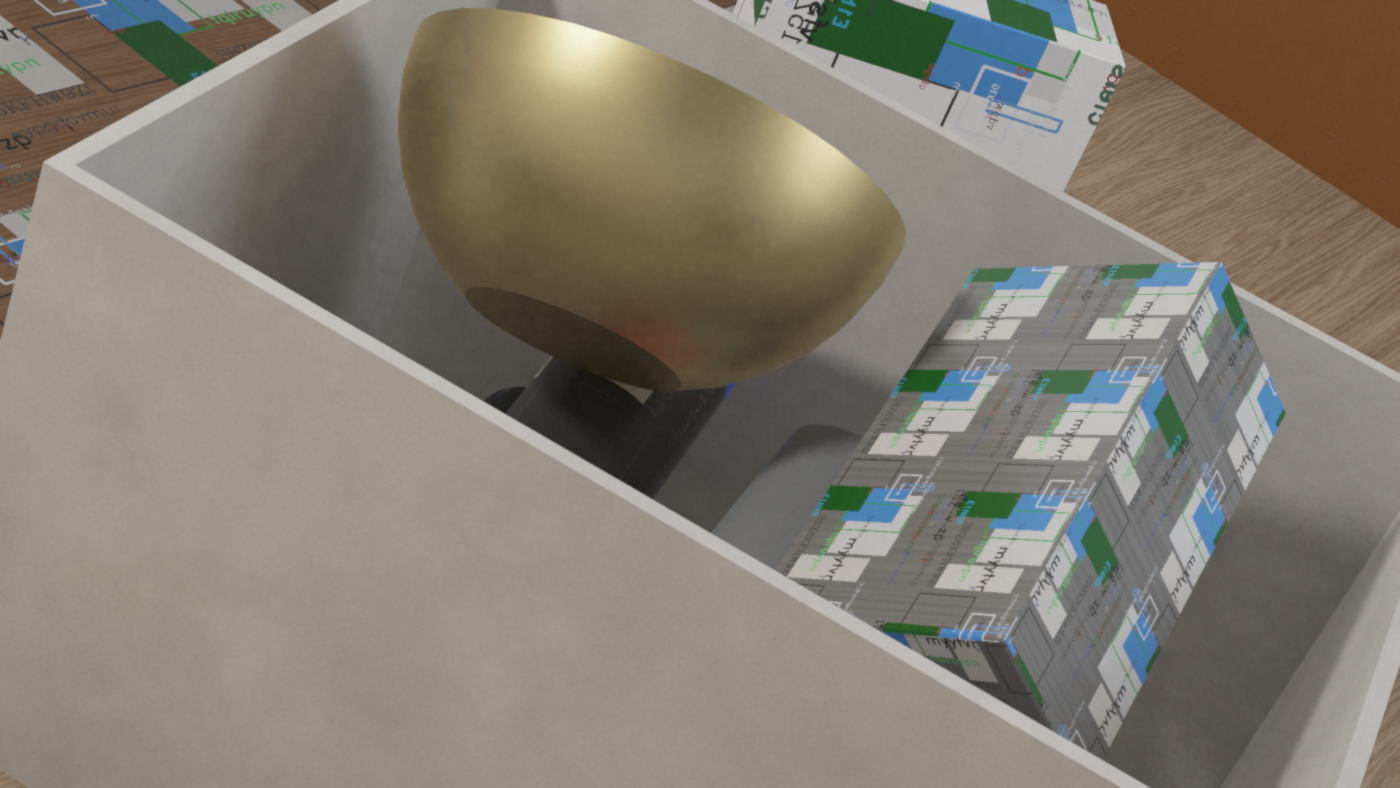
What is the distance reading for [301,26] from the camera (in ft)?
2.696

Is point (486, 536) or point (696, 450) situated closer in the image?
point (486, 536)

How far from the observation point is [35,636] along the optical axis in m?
0.790

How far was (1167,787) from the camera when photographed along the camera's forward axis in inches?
39.34

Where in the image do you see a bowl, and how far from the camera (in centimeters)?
(631, 203), 76.9 centimeters

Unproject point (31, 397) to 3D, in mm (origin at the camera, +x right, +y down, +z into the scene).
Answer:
(-198, 1, 748)

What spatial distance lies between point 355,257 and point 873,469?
270 millimetres

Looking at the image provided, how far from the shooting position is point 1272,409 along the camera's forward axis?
0.826 m

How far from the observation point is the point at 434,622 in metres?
0.722

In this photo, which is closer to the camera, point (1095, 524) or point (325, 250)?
point (1095, 524)

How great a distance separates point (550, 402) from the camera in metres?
0.886

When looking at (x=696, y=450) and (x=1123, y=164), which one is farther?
(x=1123, y=164)

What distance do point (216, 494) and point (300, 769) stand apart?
93 mm

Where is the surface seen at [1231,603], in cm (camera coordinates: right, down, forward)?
(20.1, 7.9, 95.4)

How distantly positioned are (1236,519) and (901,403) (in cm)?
18.5

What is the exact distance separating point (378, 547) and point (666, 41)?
302 mm

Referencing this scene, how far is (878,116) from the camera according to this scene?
92.9 cm

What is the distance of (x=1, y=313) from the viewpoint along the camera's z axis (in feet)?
6.881
